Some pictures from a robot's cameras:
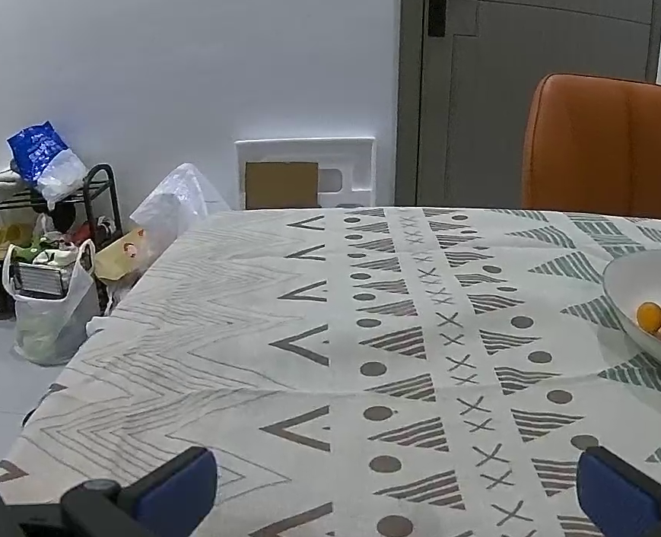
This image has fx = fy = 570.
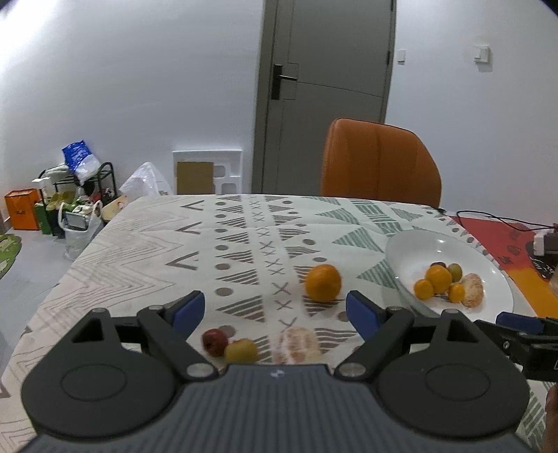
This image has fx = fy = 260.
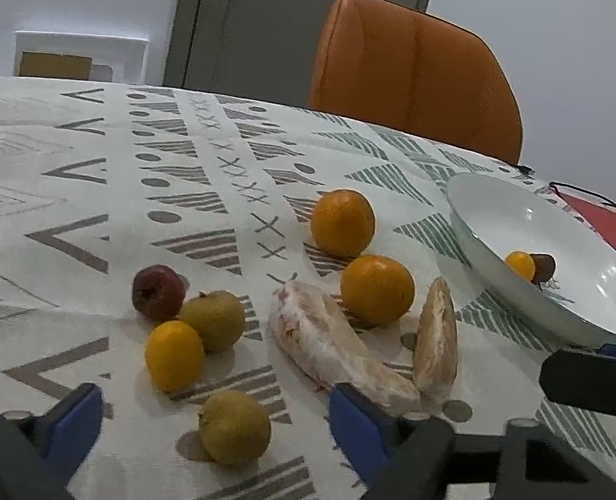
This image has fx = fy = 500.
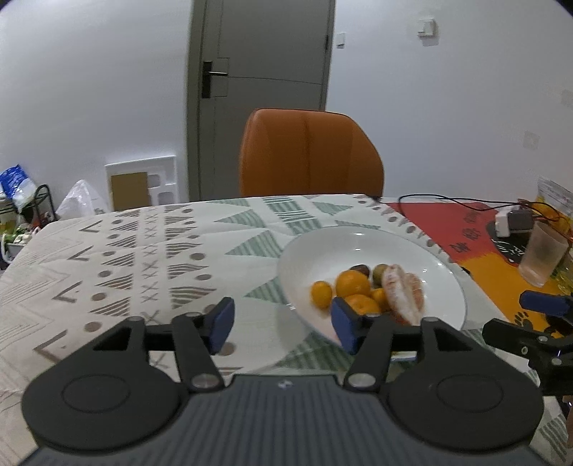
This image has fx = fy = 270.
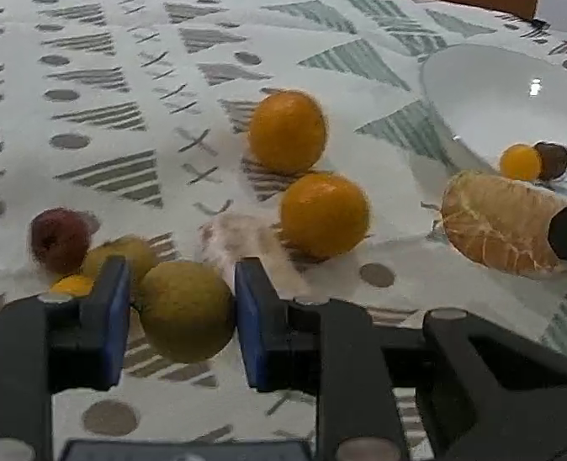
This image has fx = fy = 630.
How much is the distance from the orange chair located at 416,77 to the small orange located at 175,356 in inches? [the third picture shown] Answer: 31.7 in.
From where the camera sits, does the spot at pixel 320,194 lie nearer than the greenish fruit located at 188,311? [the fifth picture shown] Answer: No.
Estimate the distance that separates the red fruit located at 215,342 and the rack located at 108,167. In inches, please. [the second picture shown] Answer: 70.0 in.
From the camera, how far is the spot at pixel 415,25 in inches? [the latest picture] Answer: 20.5 in.
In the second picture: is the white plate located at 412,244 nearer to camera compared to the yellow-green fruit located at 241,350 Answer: No.
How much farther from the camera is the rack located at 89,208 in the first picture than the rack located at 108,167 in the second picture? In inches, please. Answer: 11.2 in.
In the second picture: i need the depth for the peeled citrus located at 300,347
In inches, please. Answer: 8.1 in.
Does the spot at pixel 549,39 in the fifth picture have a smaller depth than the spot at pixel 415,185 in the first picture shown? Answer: Yes.
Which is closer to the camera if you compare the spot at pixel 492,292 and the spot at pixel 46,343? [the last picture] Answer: The spot at pixel 46,343.
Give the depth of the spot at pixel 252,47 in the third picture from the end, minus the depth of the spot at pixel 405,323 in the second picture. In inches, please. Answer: 59.8 in.
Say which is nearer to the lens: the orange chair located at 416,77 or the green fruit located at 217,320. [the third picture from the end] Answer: The green fruit.
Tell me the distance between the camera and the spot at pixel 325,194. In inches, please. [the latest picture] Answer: 10.3 in.
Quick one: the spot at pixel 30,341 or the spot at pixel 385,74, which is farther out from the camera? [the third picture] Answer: The spot at pixel 385,74.
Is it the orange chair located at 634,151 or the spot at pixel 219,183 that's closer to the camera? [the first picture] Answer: The orange chair located at 634,151.
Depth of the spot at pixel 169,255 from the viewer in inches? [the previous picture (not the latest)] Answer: 12.4 in.
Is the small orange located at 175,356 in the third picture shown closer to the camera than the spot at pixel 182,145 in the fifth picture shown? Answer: Yes.
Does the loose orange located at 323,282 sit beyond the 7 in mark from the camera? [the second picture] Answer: Yes.
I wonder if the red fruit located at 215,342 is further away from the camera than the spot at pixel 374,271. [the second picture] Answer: No.
